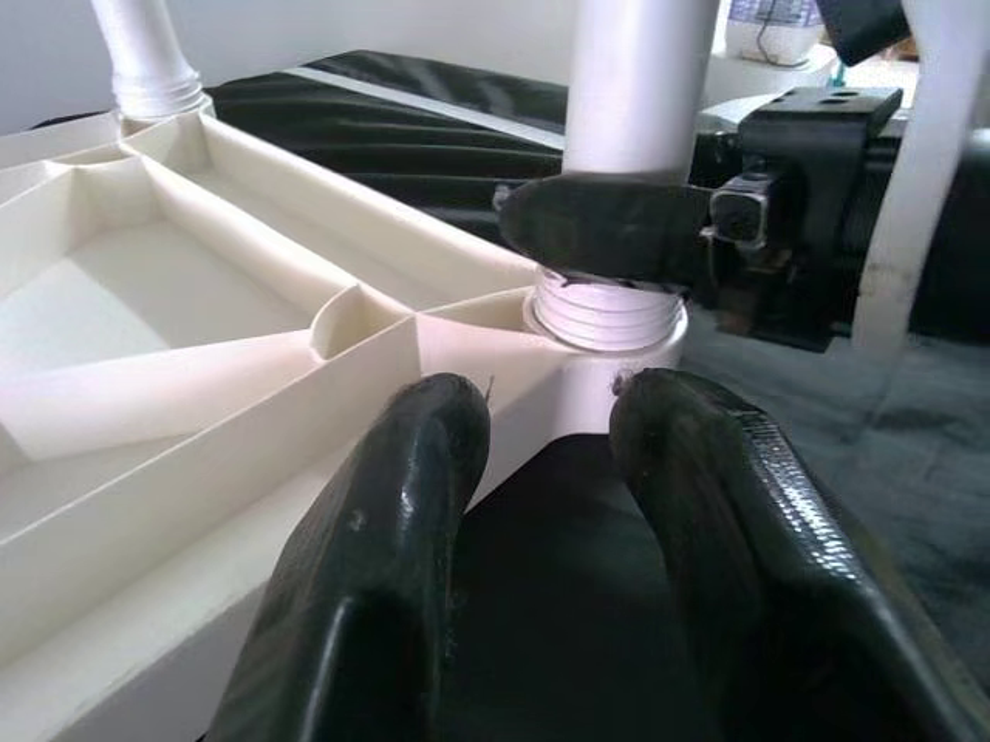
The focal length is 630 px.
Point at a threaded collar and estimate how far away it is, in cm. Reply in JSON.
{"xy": [605, 308], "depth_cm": 18.0}
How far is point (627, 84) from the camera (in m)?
0.146
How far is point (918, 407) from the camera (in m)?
0.238
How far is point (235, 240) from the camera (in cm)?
25.8
